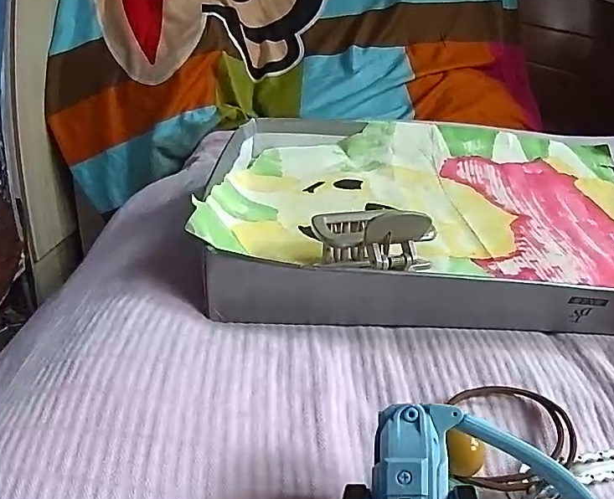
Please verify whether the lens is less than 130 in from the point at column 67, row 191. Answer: yes
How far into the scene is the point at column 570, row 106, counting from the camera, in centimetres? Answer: 154.2
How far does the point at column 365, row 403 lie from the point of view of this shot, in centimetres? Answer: 18.8
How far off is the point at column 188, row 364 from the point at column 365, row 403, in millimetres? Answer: 69
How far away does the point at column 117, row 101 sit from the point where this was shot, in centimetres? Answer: 120.2
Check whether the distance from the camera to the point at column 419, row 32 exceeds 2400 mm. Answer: no
